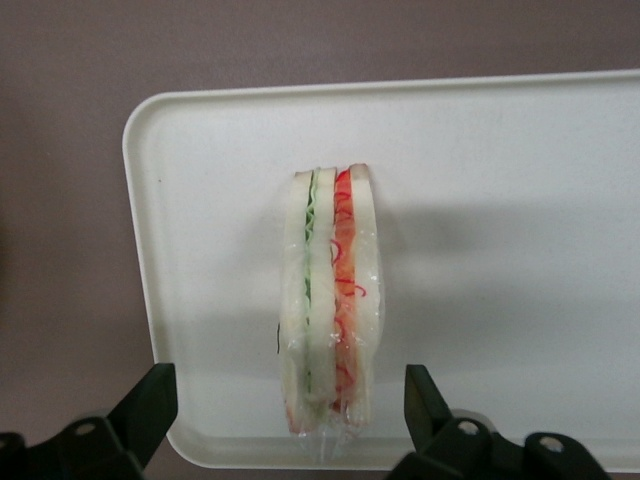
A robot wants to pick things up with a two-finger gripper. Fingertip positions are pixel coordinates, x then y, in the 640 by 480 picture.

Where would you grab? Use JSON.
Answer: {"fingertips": [[262, 295], [404, 292]]}

